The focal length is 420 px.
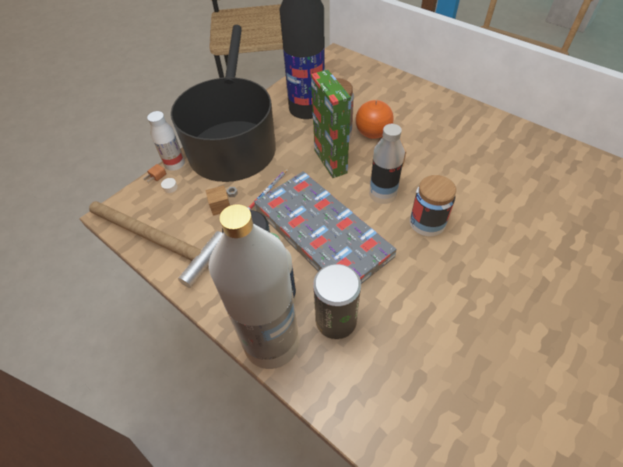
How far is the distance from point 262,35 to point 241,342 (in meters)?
1.914

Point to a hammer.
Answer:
(163,241)

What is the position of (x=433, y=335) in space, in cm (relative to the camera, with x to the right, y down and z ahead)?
(19.0, 15.8, 65.3)

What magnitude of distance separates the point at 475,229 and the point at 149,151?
1994 mm

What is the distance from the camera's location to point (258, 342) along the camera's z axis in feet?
1.795

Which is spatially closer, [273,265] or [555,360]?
[273,265]

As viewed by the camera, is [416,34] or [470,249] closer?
[470,249]

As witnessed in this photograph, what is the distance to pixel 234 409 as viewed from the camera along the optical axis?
4.850 ft

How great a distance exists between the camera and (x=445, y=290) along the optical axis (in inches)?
27.51

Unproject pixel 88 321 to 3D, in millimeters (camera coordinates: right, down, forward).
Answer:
(-906, 359, 1701)

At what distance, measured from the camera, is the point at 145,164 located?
2242 millimetres

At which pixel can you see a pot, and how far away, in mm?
(226, 118), 969 mm

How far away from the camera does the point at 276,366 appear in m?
0.627

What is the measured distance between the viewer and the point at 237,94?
3.019 ft

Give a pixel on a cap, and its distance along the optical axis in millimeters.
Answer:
[169, 185], 848 millimeters

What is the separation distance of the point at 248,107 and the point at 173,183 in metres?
0.245

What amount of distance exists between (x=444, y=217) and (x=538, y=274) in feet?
0.605

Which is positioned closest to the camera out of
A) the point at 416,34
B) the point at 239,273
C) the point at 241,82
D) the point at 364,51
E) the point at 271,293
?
the point at 239,273

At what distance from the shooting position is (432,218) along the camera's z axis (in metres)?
0.718

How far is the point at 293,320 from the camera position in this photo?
565 millimetres

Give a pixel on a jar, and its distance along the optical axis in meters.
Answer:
(432, 205), 0.700 meters
